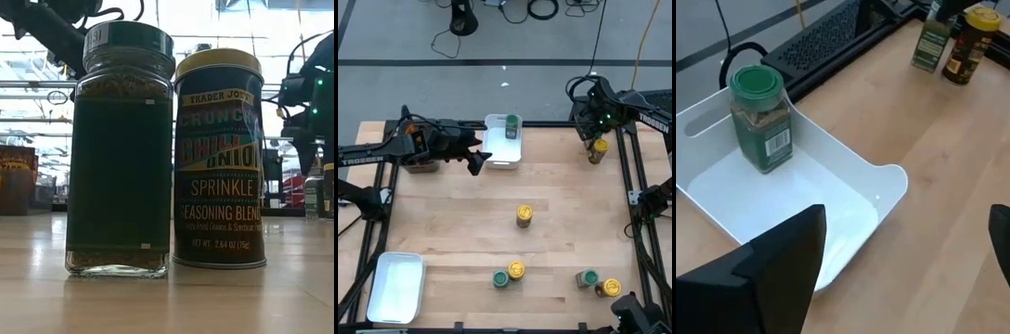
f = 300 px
gripper lateral delta to the white tray at x=701, y=189 (mm; use signs: + is right):
-190
forward reach from the gripper tips to the white tray at x=701, y=189 (mm):
180
